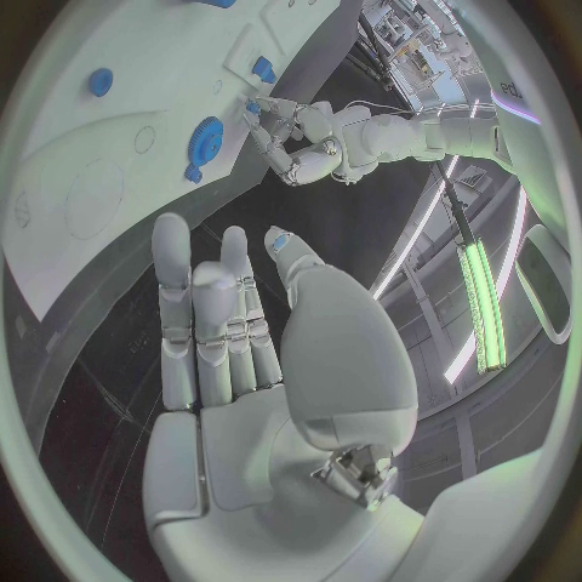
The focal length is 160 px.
**What's the depth to the spot at pixel 188,194, in metres?**
0.237 m

**Let me know the depth of the spot at pixel 240,115. I need it in metres.**
0.216 m

**Tell me how far into the scene the spot at pixel 186,153 sits, measured from the camera. I need it in metres.**
0.165 m

**Estimate how far from the lens the spot at pixel 416,346 is. I need it in metres.**
1.818 m

**What's the camera's distance to the spot at pixel 374,227, in metres?**
1.046 m

**Report the depth value at the spot at pixel 383,209. I need it in metres.**
0.984 m

**Estimate the true distance between the spot at pixel 416,346 and the spot at pixel 240,115. I need it in metres.**
2.660 m

